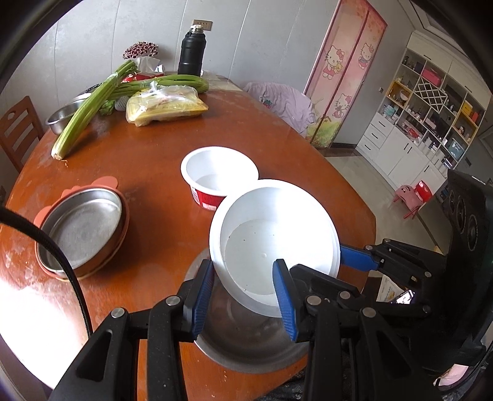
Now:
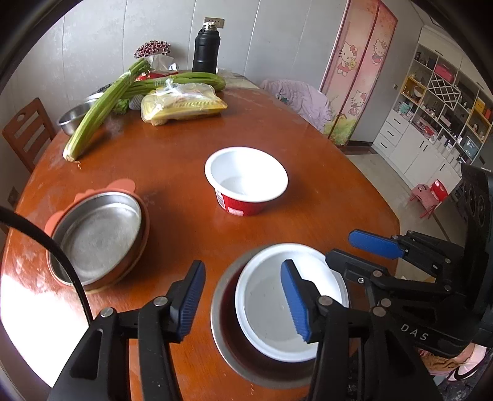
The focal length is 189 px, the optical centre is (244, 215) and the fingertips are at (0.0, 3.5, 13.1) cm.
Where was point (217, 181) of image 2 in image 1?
[193, 178]
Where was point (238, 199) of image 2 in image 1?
[210, 194]
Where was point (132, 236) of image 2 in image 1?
[112, 229]
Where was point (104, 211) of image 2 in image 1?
[89, 206]
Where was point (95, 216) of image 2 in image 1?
[80, 211]
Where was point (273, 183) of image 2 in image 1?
[245, 181]
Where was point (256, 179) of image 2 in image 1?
[230, 176]
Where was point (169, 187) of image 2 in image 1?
[149, 185]
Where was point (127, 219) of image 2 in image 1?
[109, 214]
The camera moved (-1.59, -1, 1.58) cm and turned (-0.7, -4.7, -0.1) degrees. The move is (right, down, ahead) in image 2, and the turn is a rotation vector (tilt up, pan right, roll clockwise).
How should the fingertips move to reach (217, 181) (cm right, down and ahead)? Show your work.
Same point in image 1: (193, 178)
Lens distortion: small
With the camera's turn undone = (193, 178) rotated by (0.7, 4.7, 0.1) degrees = (209, 176)
Parallax in x = 209 - 217 = -8 px, too small to triangulate
Estimated depth ≈ 27.2 cm
Right of the camera = (x - centre x) * depth / focal length = (217 - 244) * 27.2 / 189 = -3.9 cm
Down from the camera = (y - centre y) * depth / focal length = (181 - 215) * 27.2 / 189 = -4.9 cm
Offset = (right, down, depth) - fingertips = (-3.9, -4.9, 27.2) - (0.0, 3.5, 13.1) = (-3.9, -8.4, 14.1) cm
Between the fingers? no
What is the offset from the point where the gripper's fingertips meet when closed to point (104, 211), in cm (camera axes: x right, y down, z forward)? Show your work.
Same point in image 1: (89, 206)
Lens distortion: too large to triangulate
Estimated depth ≈ 20.5 cm
Right of the camera ≈ -19.0 cm
Down from the camera ≈ -0.6 cm
Offset = (right, down, depth) - fingertips = (-19.0, -0.6, 20.5) - (0.0, 3.5, 13.1) = (-19.0, -4.1, 7.4) cm
Between the fingers? no
